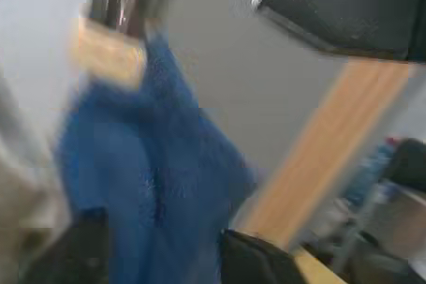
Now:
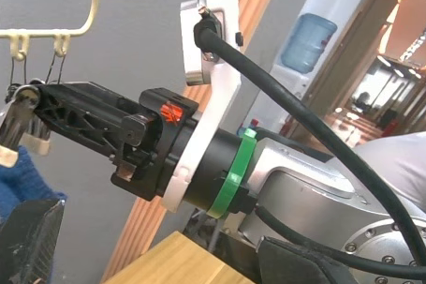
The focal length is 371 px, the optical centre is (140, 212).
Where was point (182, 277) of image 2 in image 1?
out of view
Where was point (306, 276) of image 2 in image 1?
on the gripper
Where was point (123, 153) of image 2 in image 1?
moved
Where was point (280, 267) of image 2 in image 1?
on the gripper
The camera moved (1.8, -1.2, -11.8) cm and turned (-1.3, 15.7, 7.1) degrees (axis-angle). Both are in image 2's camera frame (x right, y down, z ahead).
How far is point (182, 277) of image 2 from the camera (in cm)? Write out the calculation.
Match in image 1: out of view, so can't triangulate
Depth ≈ 51.5 cm
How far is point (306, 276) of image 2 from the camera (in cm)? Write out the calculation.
Match in image 1: it moves with the camera, so can't triangulate
Depth ≈ 8.0 cm
